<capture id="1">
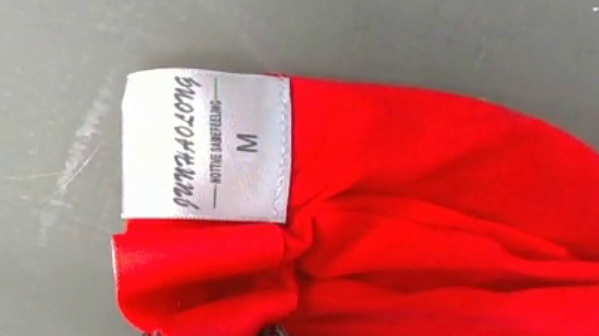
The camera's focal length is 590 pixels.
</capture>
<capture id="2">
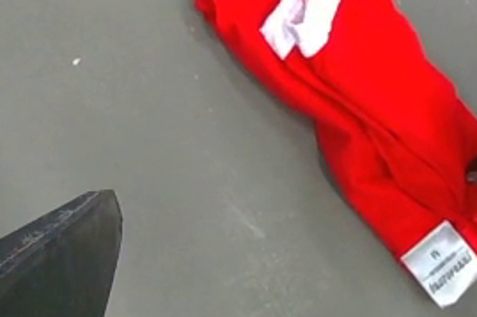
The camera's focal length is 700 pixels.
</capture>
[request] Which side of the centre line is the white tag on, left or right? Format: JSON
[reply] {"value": "right"}
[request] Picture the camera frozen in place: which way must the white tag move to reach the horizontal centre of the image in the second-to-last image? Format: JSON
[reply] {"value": "right"}
